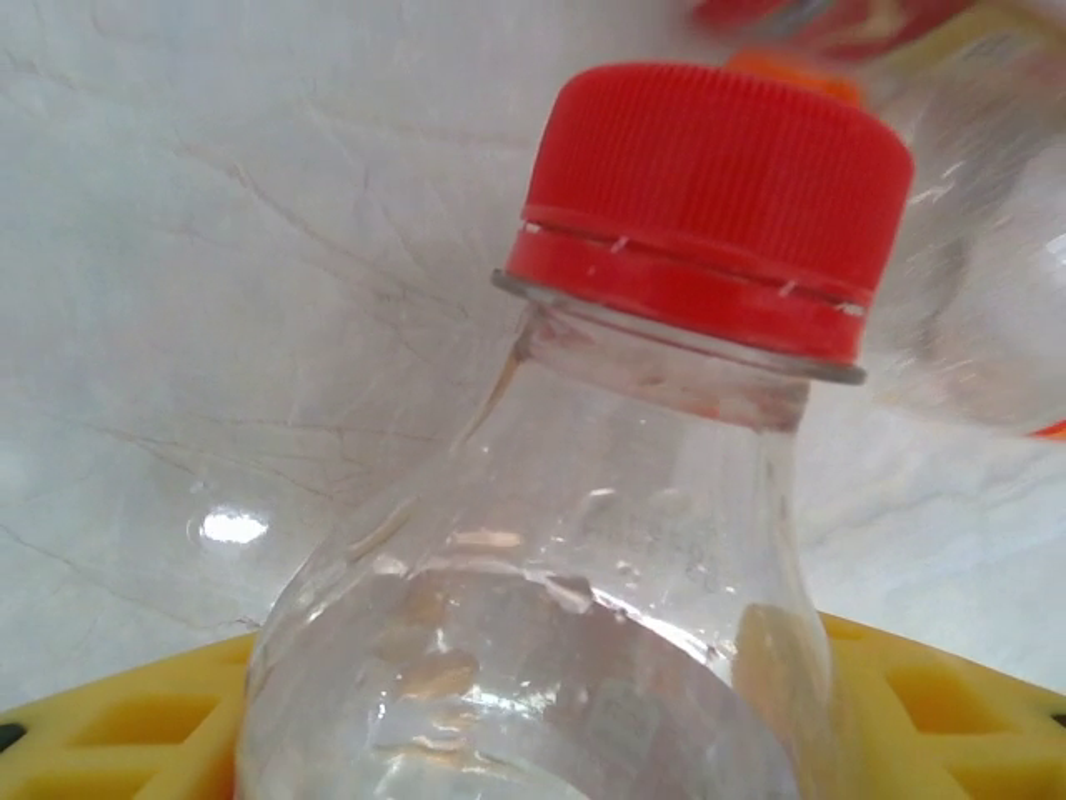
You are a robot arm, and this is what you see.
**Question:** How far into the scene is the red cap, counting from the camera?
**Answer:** Around 0.058 m

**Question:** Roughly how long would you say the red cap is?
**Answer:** Around 0.037 m

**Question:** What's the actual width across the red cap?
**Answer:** Around 0.022 m

